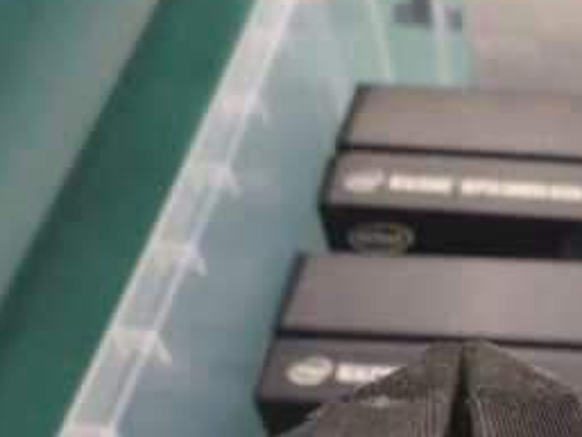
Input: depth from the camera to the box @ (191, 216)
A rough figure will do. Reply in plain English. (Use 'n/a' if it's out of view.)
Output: The range from the camera to the box @ (191, 216) is 16in.
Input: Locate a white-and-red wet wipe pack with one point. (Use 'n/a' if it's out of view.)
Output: n/a
